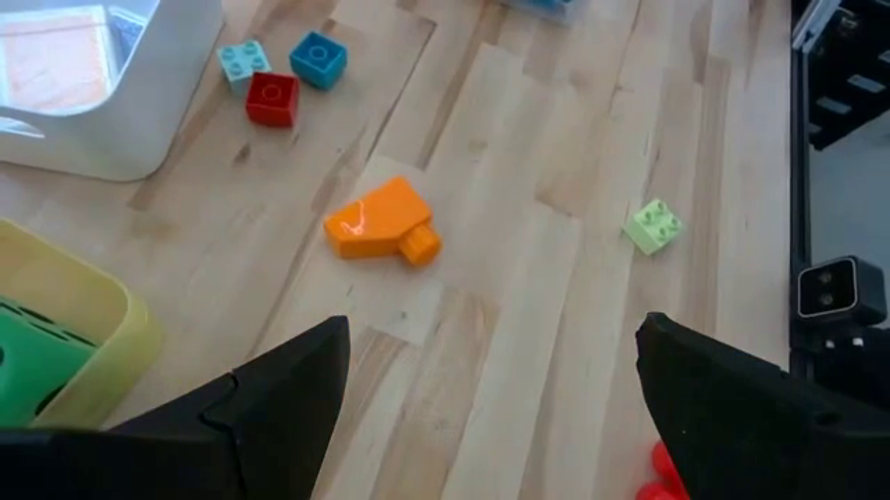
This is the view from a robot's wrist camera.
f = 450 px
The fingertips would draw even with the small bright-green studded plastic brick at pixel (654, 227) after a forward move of 23.8 centimeters.
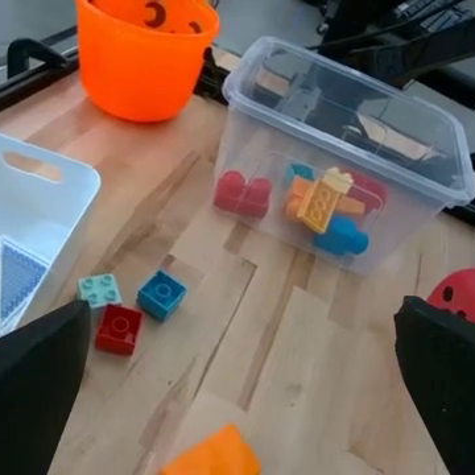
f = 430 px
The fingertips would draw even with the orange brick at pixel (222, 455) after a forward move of 12.7 centimeters.
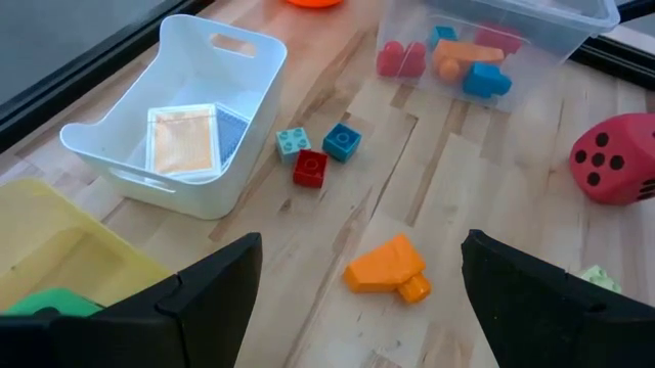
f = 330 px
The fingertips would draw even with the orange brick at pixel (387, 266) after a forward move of 15.3 centimeters.
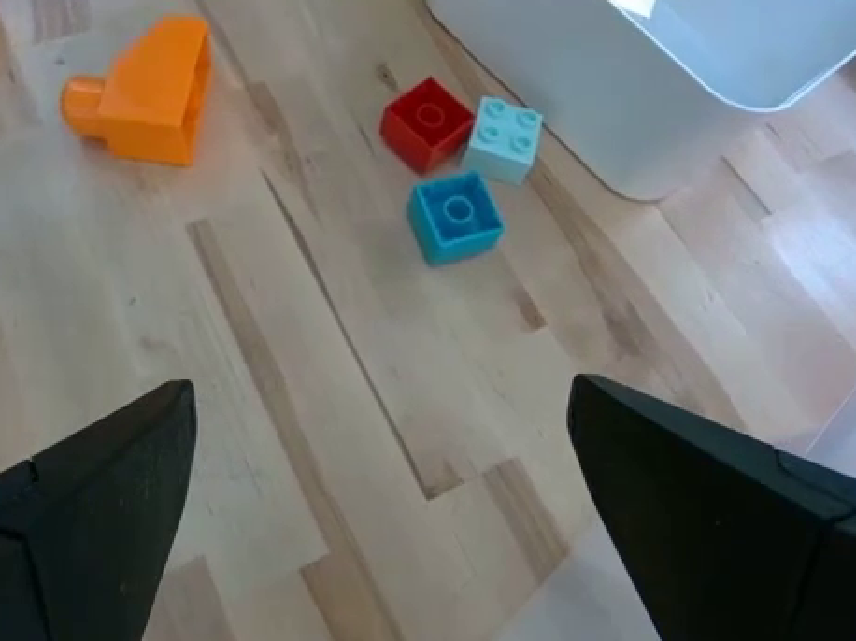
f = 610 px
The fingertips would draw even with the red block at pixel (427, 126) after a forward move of 20.2 centimeters.
